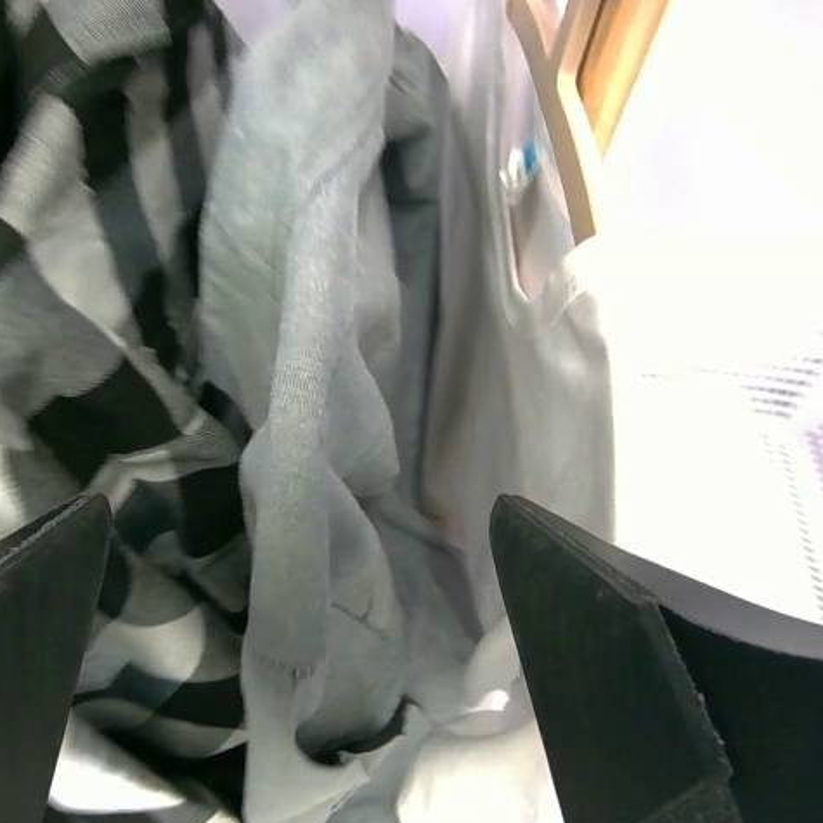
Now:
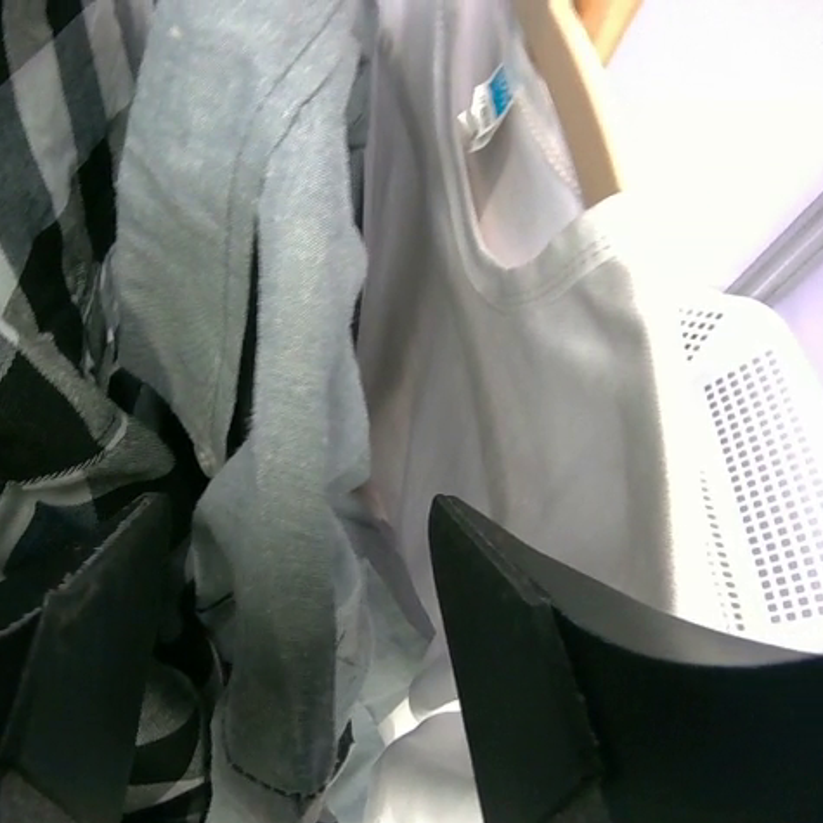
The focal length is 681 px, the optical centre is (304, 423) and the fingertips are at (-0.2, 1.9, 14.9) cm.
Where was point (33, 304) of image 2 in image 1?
[142, 326]
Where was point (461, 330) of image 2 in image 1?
[500, 356]
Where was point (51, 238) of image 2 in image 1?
[155, 276]
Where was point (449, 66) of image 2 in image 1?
[499, 132]
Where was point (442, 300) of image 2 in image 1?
[489, 331]
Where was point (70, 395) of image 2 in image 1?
[158, 389]
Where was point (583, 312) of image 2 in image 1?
[570, 336]
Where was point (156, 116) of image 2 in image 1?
[226, 188]
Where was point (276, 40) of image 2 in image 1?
[305, 135]
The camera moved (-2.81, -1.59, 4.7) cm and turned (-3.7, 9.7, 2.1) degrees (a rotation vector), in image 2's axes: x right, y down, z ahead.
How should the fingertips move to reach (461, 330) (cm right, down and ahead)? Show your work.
Match in image 1: (500, 356)
Lens distortion: small
With the camera's turn undone = (500, 356) rotated by (3.7, -9.7, -2.1) degrees = (378, 309)
Parallax in x = 378 − 461 = -83 px
Pixels from centre = 378 − 304 = 74 px
Depth = (focal length × move right − pixels from centre × move ahead) / parallax = (681 × (-2.81) − 74 × 4.7) / (-83) = (-1913.61 − 347.8) / (-83) = -2261.41 / (-83) = 27.2 cm
Right of the camera = (x − centre x) × depth / focal length = (461 − 304) × 27.2 / 681 = 6.3 cm
Down from the camera = (y − centre y) × depth / focal length = (330 − 423) × 27.2 / 681 = -3.7 cm
Offset = (right, down, depth) − fingertips = (6.3, -3.7, 27.2) − (-0.2, 1.9, 14.9) = (6.5, -5.6, 12.3) cm
Between the fingers? no
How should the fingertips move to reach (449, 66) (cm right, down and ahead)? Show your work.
Match in image 1: (499, 132)
Lens distortion: small
With the camera's turn undone = (499, 132) rotated by (3.7, -9.7, -2.1) degrees = (371, 84)
Parallax in x = 371 − 449 = -78 px
Pixels from centre = 371 − 304 = 67 px
Depth = (focal length × move right − pixels from centre × move ahead) / parallax = (681 × (-2.81) − 67 × 4.7) / (-78) = (-1913.61 − 314.9) / (-78) = -2228.51 / (-78) = 28.6 cm
Right of the camera ≈ 6.1 cm
Down from the camera ≈ -15.2 cm
Offset = (right, down, depth) − fingertips = (6.1, -15.2, 28.6) − (-0.2, 1.9, 14.9) = (6.3, -17.1, 13.7) cm
Between the fingers? no
